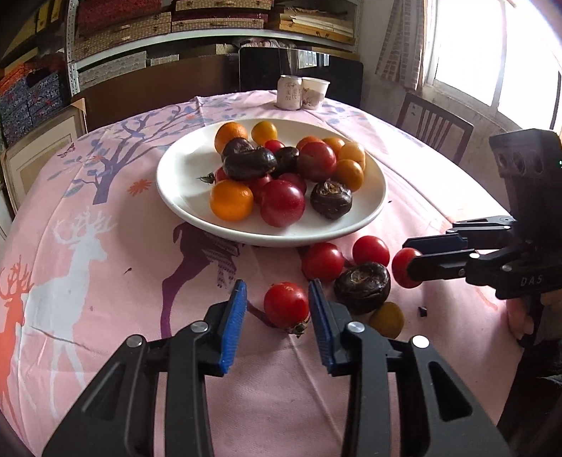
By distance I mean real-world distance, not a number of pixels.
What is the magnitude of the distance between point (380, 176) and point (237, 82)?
1172 millimetres

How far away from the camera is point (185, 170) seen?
9.04 inches

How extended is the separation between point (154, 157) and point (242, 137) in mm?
154

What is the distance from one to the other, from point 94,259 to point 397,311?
257 millimetres

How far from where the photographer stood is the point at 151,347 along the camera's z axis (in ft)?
0.217

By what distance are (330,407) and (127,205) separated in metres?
0.270

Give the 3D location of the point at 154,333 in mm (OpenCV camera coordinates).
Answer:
(-87, 72, 120)

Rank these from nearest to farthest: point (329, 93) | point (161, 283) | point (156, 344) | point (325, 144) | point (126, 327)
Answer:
point (156, 344) → point (126, 327) → point (161, 283) → point (325, 144) → point (329, 93)

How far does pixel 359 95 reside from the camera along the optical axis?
4.506 feet

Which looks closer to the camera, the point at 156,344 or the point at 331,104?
the point at 156,344

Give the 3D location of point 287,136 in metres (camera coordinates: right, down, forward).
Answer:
(0.011, -0.143, 0.320)

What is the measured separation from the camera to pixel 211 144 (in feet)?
0.908

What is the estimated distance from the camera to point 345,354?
67mm

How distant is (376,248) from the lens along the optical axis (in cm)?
15.9

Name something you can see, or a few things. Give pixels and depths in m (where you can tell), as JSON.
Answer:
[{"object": "white plate", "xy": [180, 197]}, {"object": "wooden chair", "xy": [433, 130], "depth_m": 0.739}, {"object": "paper cup", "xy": [315, 93], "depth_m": 0.483}, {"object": "drink can", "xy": [289, 93], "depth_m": 0.469}, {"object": "red tomato", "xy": [286, 304], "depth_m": 0.125}, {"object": "small yellow fruit", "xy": [386, 318], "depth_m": 0.122}]

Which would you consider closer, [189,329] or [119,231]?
[189,329]

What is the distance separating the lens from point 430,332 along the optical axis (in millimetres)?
130

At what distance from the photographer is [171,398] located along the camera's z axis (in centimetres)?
4.0
